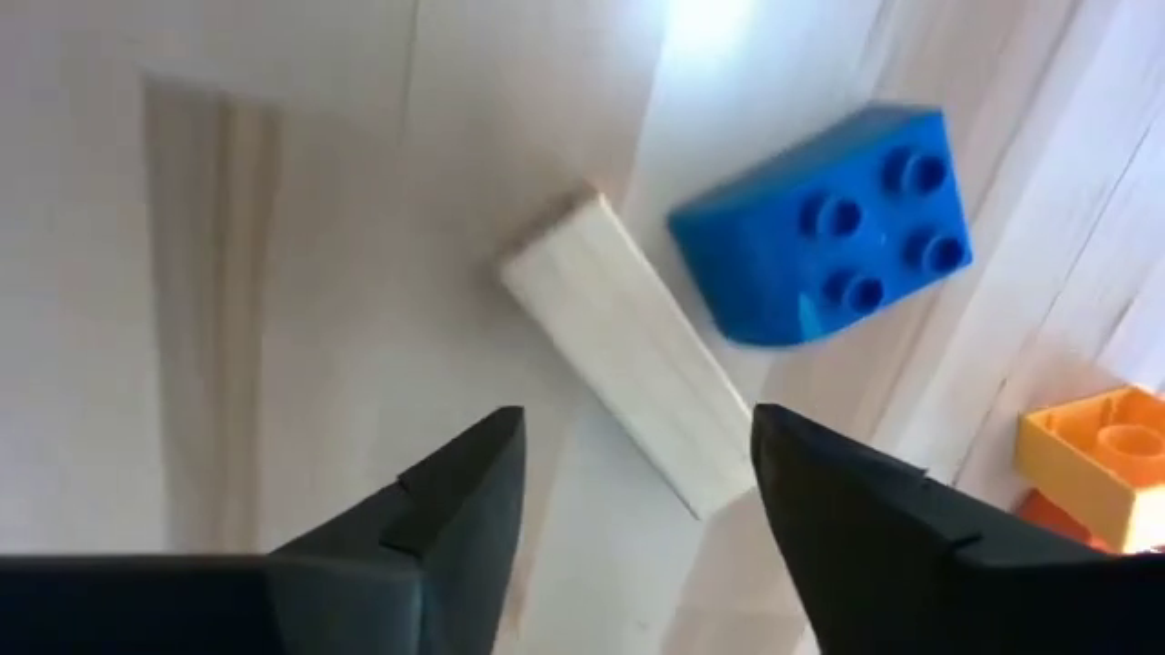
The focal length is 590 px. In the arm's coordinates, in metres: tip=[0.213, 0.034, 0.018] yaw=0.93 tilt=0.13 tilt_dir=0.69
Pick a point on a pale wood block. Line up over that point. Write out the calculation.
Pale wood block: at (579, 279)
Where the gripper would land: (625, 367)
Error right in the picture ≈ -0.011 m
Error up in the picture ≈ 0.021 m
Picture right, in the arm's axes = (cos(yaw), sin(yaw)) = (cos(0.93), sin(0.93)) = (0.598, 0.802)
Picture up, in the arm's axes = (-sin(yaw), cos(yaw)) = (-0.802, 0.598)
Move = error right × picture right + error up × picture up = -0.011 × (0.598, 0.802) + 0.021 × (-0.802, 0.598) = (-0.023, 0.004) m
Target = tip + move = (0.213, 0.034) + (-0.023, 0.004) = (0.190, 0.038) m
Length of the move = √((-0.023)² + 0.004²) = 0.023 m
Lined up already (within 0.02 m)? 0.023 ≥ 0.02, so no
